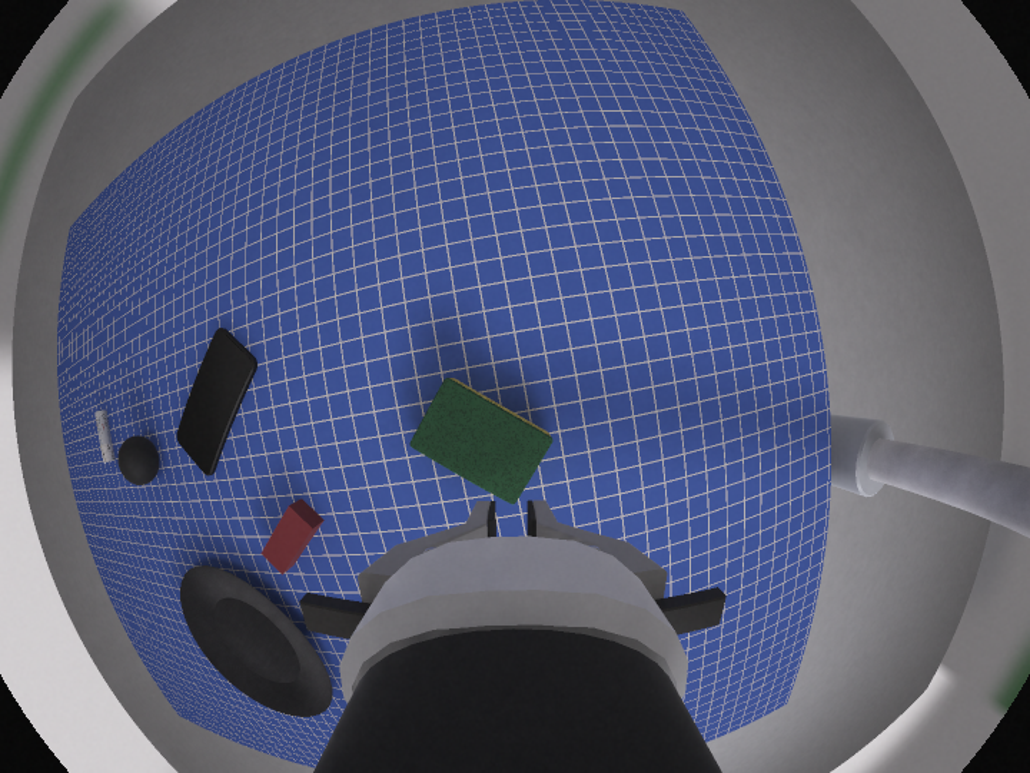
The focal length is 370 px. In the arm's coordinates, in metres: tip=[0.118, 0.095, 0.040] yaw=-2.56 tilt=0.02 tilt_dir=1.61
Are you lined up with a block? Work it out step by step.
Block: at (292, 536)
Going straight down, the gripper lands at: (512, 468)
Error right in the image ≈ -0.192 m
Error up in the image ≈ -0.072 m
Image right, in the arm's axes = (cos(yaw), sin(yaw)) = (cos(-2.56), sin(-2.56)) = (-0.836, -0.549)
Image up, in the arm's axes = (-sin(yaw), cos(yaw)) = (0.549, -0.836)
Move = error right × image right + error up × image up = -0.192 × (-0.836, -0.549) + (-0.072) × (0.549, -0.836) = (0.121, 0.166) m
New position = tip + move = (0.118, 0.095) + (0.121, 0.166) = (0.239, 0.261) m
Length of the move = √(0.121² + 0.166²) = 0.205 m
Lined up (within 0.02 m)? 0.205 ≥ 0.02, so no
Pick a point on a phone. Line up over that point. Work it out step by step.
Phone: at (215, 400)
Going straight down, the gripper lands at: (512, 468)
Error right in the image ≈ -0.287 m
Error up in the image ≈ 0.045 m
Image right, in the arm's axes = (cos(yaw), sin(yaw)) = (cos(-2.56), sin(-2.56)) = (-0.836, -0.549)
Image up, in the arm's axes = (-sin(yaw), cos(yaw)) = (0.549, -0.836)
Move = error right × image right + error up × image up = -0.287 × (-0.836, -0.549) + 0.045 × (0.549, -0.836) = (0.265, 0.120) m
New position = tip + move = (0.118, 0.095) + (0.265, 0.120) = (0.383, 0.215) m
Length of the move = √(0.265² + 0.120²) = 0.291 m
Lined up already (within 0.02 m)? 0.291 ≥ 0.02, so no
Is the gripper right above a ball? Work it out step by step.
Ball: at (138, 460)
Going straight down, the gripper lands at: (512, 468)
Error right in the image ≈ -0.401 m
Error up in the image ≈ -0.019 m (measured in the arm's xy plane; from this camera angle, the point appears above the landing spot)
Image right, in the arm's axes = (cos(yaw), sin(yaw)) = (cos(-2.56), sin(-2.56)) = (-0.836, -0.549)
Image up, in the arm's axes = (-sin(yaw), cos(yaw)) = (0.549, -0.836)
Move = error right × image right + error up × image up = -0.401 × (-0.836, -0.549) + (-0.019) × (0.549, -0.836) = (0.325, 0.236) m
New position = tip + move = (0.118, 0.095) + (0.325, 0.236) = (0.443, 0.331) m
Length of the move = √(0.325² + 0.236²) = 0.402 m
Lined up (within 0.02 m)? 0.402 ≥ 0.02, so no
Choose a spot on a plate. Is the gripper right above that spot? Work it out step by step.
Plate: at (253, 643)
Going straight down, the gripper lands at: (512, 468)
Error right in the image ≈ -0.311 m
Error up in the image ≈ -0.247 m
Image right, in the arm's axes = (cos(yaw), sin(yaw)) = (cos(-2.56), sin(-2.56)) = (-0.836, -0.549)
Image up, in the arm's axes = (-sin(yaw), cos(yaw)) = (0.549, -0.836)
Move = error right × image right + error up × image up = -0.311 × (-0.836, -0.549) + (-0.247) × (0.549, -0.836) = (0.124, 0.377) m
New position = tip + move = (0.118, 0.095) + (0.124, 0.377) = (0.242, 0.472) m
Length of the move = √(0.124² + 0.377²) = 0.397 m
Lined up (within 0.02 m)? 0.397 ≥ 0.02, so no
